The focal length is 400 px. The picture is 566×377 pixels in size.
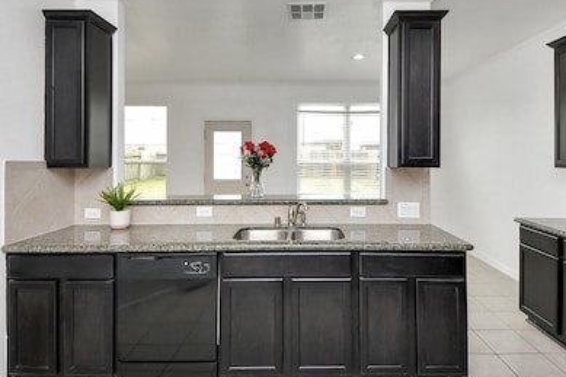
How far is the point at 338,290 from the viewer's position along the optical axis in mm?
2581

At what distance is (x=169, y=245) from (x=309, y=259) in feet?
2.91

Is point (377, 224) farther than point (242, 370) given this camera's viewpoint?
Yes

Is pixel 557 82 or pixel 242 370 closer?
pixel 242 370

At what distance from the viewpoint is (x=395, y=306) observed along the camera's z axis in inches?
101

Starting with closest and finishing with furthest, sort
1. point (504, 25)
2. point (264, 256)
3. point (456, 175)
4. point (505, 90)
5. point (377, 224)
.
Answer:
point (264, 256)
point (377, 224)
point (504, 25)
point (505, 90)
point (456, 175)

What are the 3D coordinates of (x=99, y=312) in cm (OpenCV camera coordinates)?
(-114, 76, 264)

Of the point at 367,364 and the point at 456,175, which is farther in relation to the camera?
the point at 456,175

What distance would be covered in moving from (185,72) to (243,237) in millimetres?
3839

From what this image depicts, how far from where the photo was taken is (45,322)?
265 centimetres

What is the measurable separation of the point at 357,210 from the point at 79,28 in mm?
2449

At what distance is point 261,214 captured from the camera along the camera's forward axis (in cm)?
323

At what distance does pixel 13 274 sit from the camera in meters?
2.63

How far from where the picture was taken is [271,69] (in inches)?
230

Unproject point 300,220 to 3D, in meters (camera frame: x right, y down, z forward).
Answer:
(0.15, 0.24, 3.10)

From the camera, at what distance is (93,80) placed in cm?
288

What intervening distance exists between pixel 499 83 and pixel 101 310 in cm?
504

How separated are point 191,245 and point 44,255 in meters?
0.92

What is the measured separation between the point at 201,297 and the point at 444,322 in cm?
154

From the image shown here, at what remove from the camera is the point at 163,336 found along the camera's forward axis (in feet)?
8.66

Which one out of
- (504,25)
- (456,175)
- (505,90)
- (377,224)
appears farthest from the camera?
(456,175)

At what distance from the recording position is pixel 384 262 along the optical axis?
2541 mm

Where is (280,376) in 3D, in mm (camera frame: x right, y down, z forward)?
(-7, 1173, 2638)
